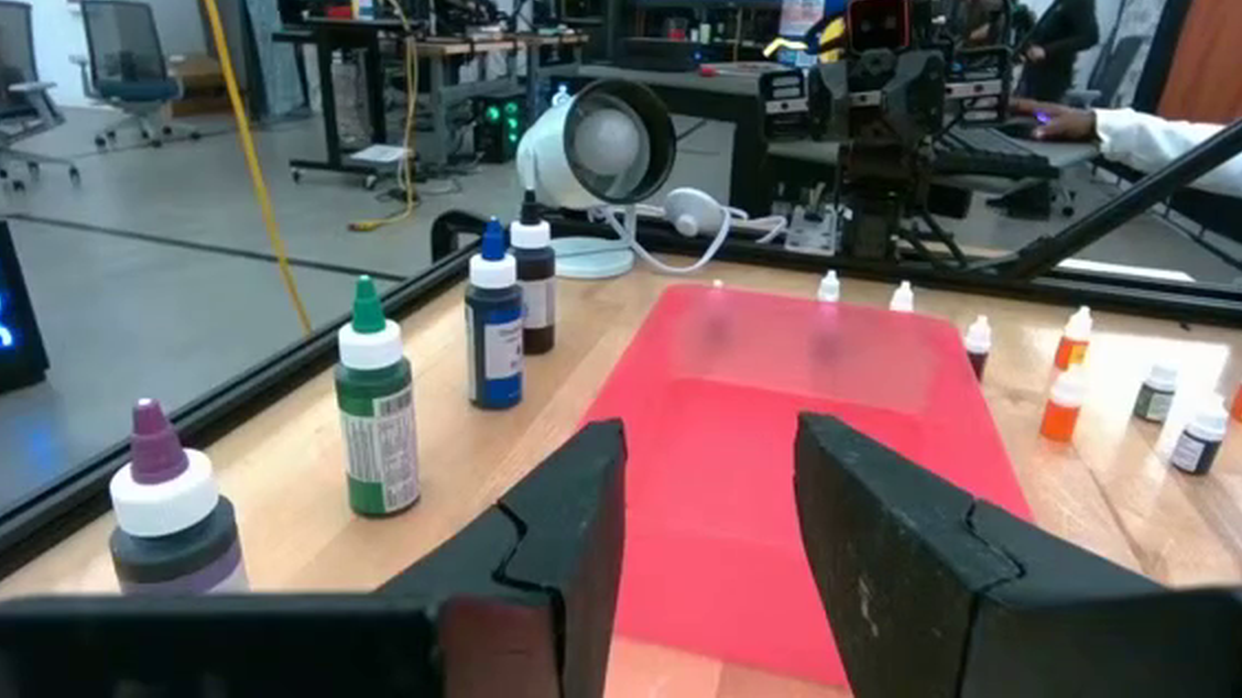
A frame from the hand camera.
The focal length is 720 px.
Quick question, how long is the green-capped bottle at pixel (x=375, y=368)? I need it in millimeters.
117 millimeters.
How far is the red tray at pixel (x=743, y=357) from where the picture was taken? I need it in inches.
18.6 inches.
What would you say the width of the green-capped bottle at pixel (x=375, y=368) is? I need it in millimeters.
31 millimeters.
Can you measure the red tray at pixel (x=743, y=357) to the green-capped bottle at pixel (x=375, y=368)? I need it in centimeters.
24.2 centimeters.
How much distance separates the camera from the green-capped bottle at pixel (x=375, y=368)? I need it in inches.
12.6 inches.
